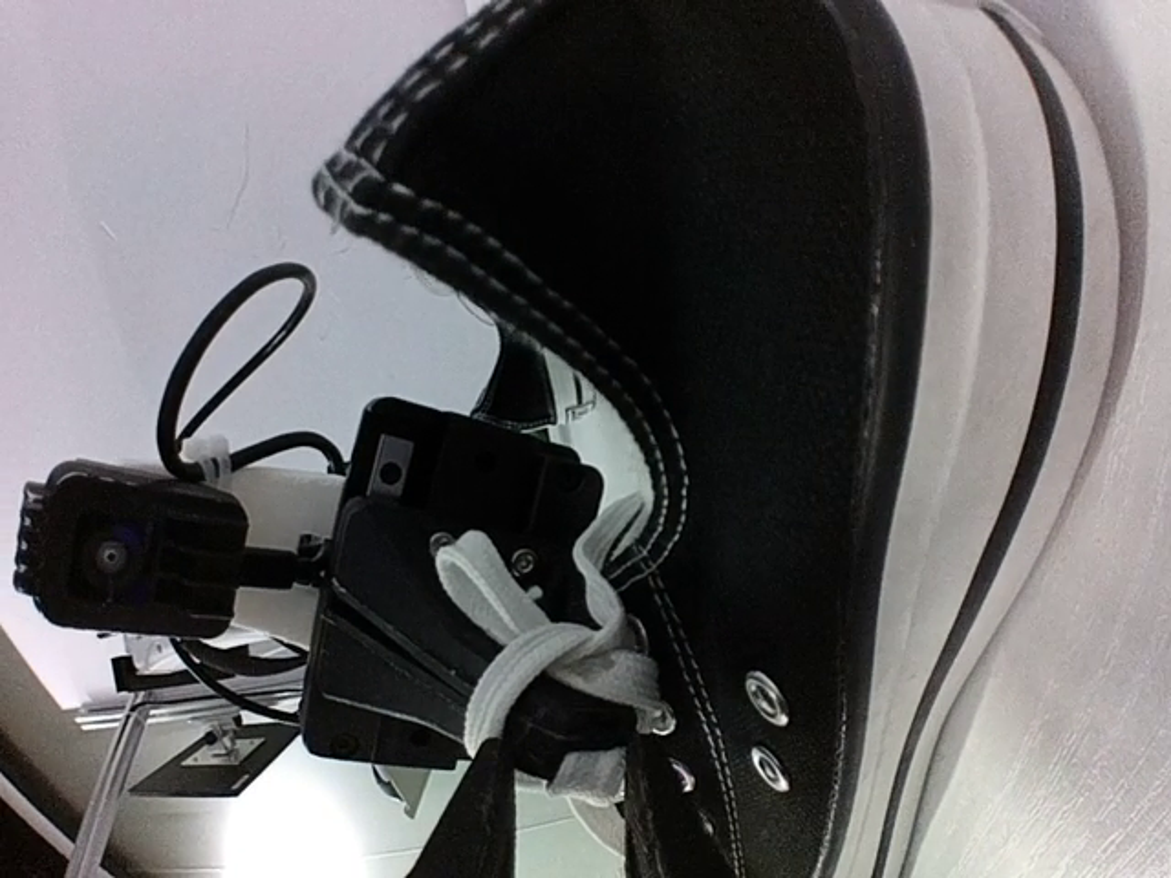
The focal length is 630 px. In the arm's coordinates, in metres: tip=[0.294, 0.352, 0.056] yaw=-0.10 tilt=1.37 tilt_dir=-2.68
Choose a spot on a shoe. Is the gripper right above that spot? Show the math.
Shoe: at (802, 229)
Where the gripper would land: (586, 754)
Error right in the picture: about -0.028 m, ignoring height (the point only appears right of the landing spot because of the viewpoint)
Error up in the picture: about 0.076 m
Picture right, in the arm's axes = (cos(yaw), sin(yaw)) = (cos(-0.10), sin(-0.10)) = (0.995, -0.100)
Picture up, in the arm's axes = (-sin(yaw), cos(yaw)) = (0.100, 0.995)
Move = error right * picture right + error up * picture up = -0.028 * (0.995, -0.100) + 0.076 * (0.100, 0.995) = (-0.020, 0.078) m
Goal = tip + move = (0.294, 0.352) + (-0.020, 0.078) = (0.274, 0.430) m
Length of the move = sqrt((-0.020)^2 + 0.078^2) = 0.081 m
Lined up (within 0.02 m)? 0.081 >= 0.02, so no
